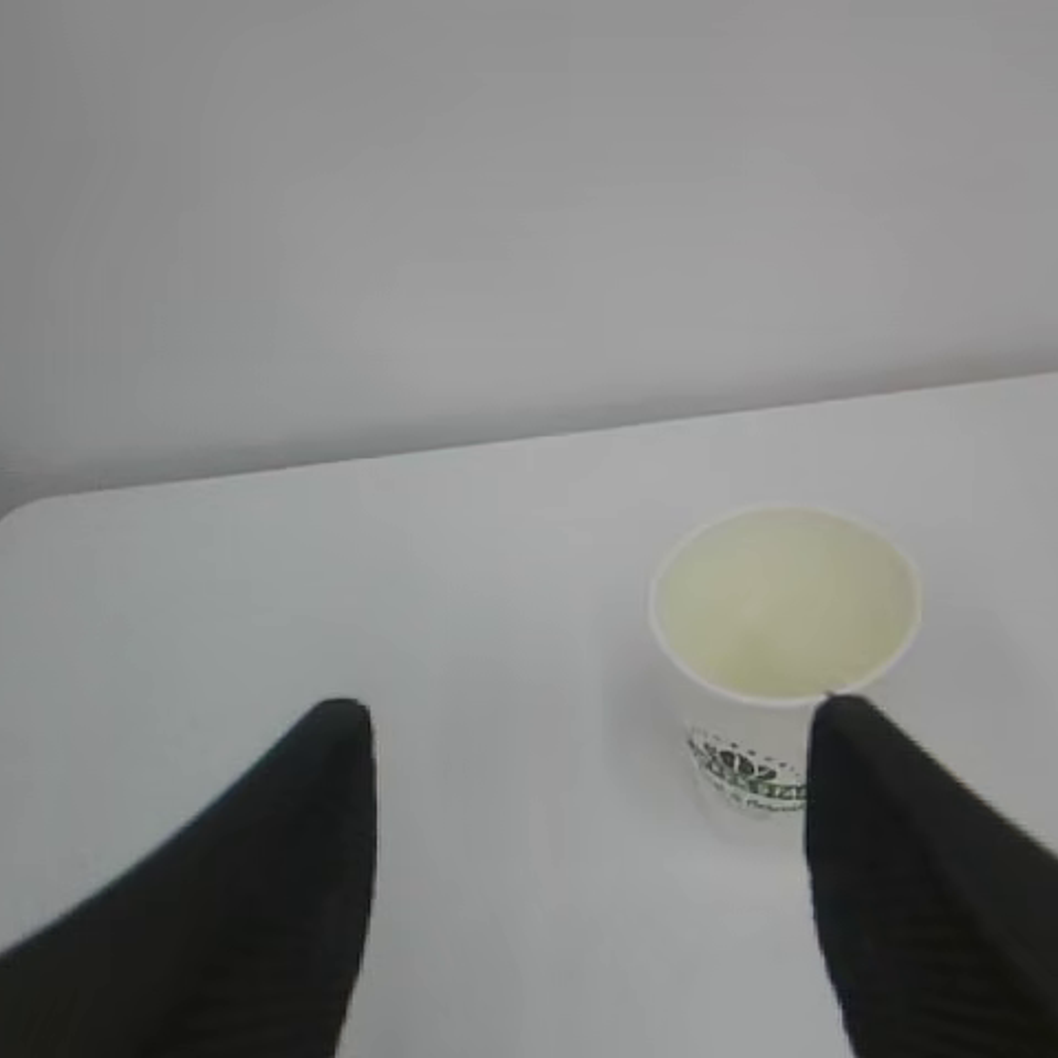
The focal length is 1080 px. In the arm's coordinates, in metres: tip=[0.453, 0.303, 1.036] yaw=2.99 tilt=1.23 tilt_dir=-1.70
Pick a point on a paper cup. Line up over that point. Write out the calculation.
Paper cup: pixel (779, 629)
Spot straight below the gripper: below the image
Error right in the image ≈ 0.064 m
Error up in the image ≈ 0.223 m
Image right, in the arm's axes = (cos(yaw), sin(yaw)) = (cos(2.99), sin(2.99)) = (-0.989, 0.151)
Image up, in the arm's axes = (-sin(yaw), cos(yaw)) = (-0.151, -0.989)
Move = error right × image right + error up × image up = 0.064 × (-0.989, 0.151) + 0.223 × (-0.151, -0.989) = (-0.097, -0.211) m
Goal = tip + move = (0.453, 0.303) + (-0.097, -0.211) = (0.356, 0.092) m
Length of the move = √((-0.097)² + (-0.211)²) = 0.232 m
Already lined up (within 0.02 m)? 0.232 ≥ 0.02, so no
